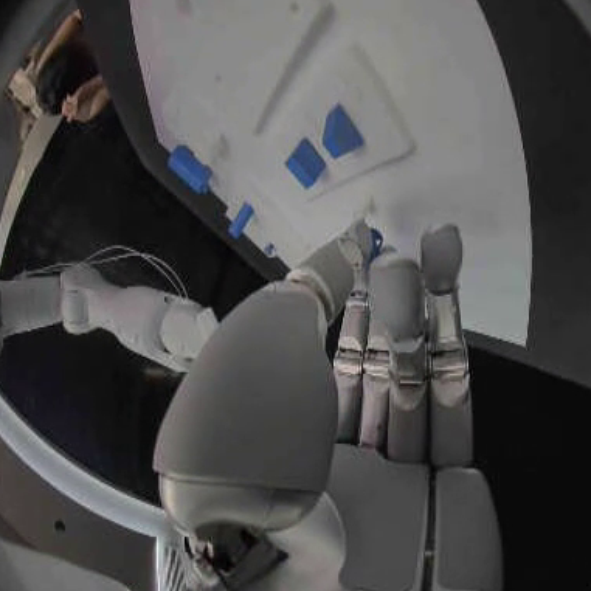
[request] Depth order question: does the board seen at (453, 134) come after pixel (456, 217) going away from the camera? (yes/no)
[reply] no
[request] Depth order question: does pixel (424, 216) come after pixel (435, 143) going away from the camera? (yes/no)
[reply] yes
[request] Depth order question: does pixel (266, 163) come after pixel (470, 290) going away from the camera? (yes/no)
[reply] yes
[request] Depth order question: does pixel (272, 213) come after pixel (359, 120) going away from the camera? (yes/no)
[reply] yes
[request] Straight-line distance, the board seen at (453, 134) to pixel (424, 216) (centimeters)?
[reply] 5.4 centimetres
